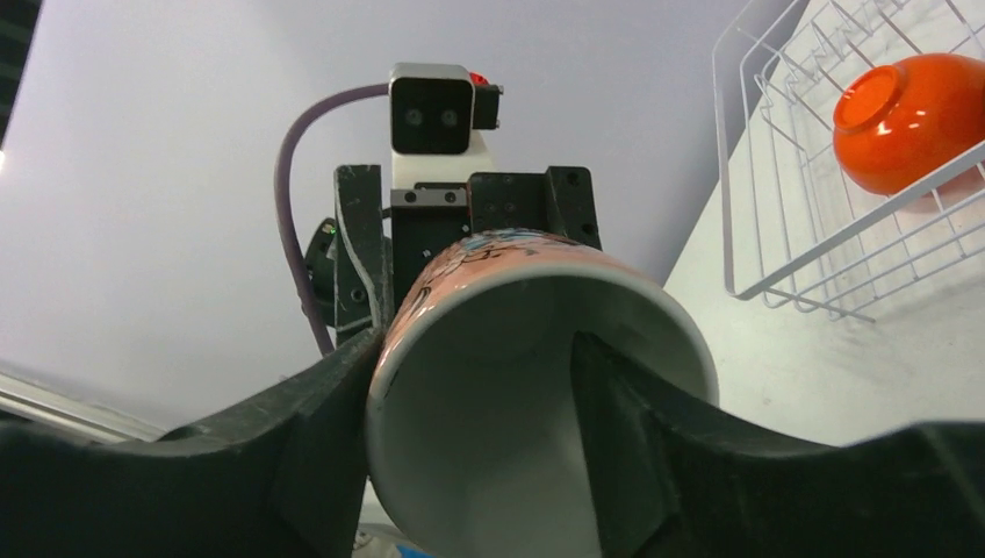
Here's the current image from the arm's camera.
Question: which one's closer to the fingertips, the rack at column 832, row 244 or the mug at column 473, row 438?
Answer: the mug

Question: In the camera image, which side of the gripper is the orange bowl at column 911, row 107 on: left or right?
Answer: right

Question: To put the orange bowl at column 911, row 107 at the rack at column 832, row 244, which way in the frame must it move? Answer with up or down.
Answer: down

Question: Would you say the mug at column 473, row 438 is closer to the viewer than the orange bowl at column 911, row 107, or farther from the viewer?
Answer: closer

